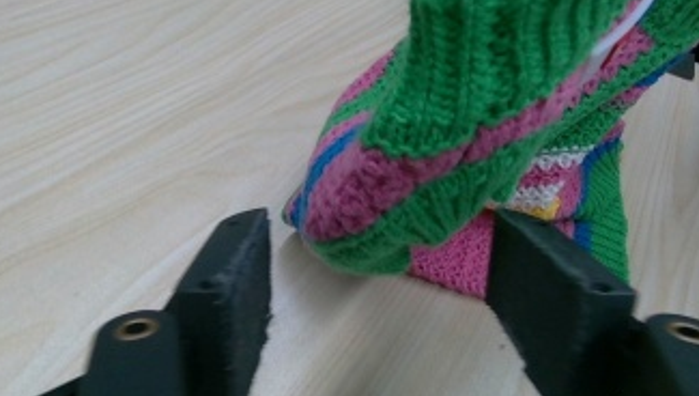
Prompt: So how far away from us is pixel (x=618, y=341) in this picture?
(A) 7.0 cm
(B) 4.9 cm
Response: A

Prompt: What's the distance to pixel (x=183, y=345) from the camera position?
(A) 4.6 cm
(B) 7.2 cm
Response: B

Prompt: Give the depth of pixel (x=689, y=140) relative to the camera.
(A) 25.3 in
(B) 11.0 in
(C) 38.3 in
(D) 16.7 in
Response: B

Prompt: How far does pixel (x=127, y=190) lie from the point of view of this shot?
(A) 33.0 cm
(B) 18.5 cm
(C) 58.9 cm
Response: B

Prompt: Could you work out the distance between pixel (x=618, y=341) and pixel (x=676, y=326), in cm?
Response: 0.8 cm.

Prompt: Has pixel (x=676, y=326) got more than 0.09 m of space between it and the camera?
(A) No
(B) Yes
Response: A

